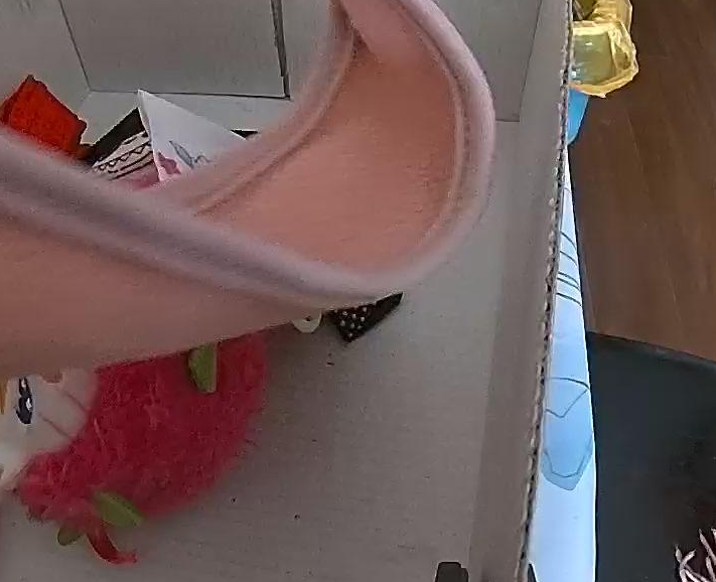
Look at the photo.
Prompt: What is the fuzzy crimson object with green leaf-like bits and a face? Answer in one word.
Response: Toy

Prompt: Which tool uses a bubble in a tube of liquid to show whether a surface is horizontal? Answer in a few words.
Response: A spirit level

Prompt: Work out how far the point at (708, 239) is from the camera's viewpoint. Report lengths in millimetres.
Response: It's 1173 mm away.

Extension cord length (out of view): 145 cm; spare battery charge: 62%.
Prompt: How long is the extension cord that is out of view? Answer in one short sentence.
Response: The extension cord is 145 cm long.

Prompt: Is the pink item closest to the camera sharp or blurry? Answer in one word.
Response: Blurry

Prompt: Find out if the spot @ (690, 435) is farther than 990 mm from the camera
True or false?
Response: false

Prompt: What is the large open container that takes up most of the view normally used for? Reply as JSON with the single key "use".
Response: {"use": "storing or carrying things"}

